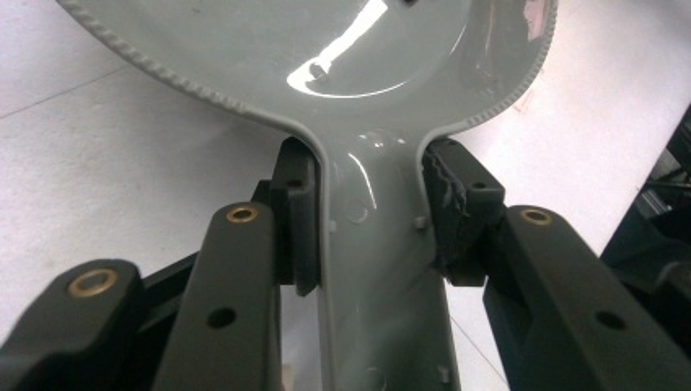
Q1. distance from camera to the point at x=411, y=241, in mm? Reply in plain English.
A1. From the lens, the point at x=411, y=241 is about 89 mm away.

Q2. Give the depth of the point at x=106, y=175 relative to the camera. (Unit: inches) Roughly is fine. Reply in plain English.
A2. The point at x=106, y=175 lies at roughly 5 in from the camera.

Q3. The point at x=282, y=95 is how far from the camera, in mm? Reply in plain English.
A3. The point at x=282, y=95 lies at roughly 113 mm from the camera.

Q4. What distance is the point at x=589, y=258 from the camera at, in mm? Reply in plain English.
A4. Looking through the camera, the point at x=589, y=258 is about 66 mm away.

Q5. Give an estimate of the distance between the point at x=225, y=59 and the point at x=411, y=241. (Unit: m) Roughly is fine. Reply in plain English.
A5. The point at x=225, y=59 and the point at x=411, y=241 are 0.08 m apart.

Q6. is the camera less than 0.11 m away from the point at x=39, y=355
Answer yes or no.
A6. Yes

